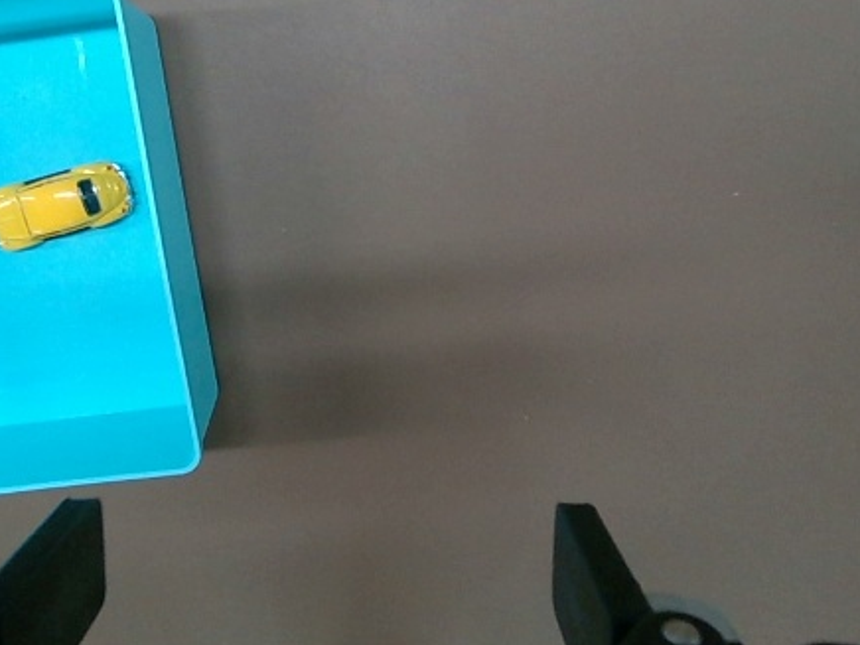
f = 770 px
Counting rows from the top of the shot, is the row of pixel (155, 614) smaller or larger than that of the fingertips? The row number is larger for pixel (155, 614).
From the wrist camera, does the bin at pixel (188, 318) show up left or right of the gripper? For the bin at pixel (188, 318), it's left.
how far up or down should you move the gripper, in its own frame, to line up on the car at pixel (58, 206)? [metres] Go 0.044 metres up.
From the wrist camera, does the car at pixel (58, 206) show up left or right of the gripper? For the car at pixel (58, 206), it's left.
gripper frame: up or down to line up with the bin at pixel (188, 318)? Move the gripper down.
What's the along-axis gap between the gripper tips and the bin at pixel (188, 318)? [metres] That'd be 0.365 metres.
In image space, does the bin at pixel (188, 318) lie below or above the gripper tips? The bin at pixel (188, 318) appears above the gripper tips in the 2D image.
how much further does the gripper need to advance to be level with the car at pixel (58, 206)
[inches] 14.8 inches along the approach axis.
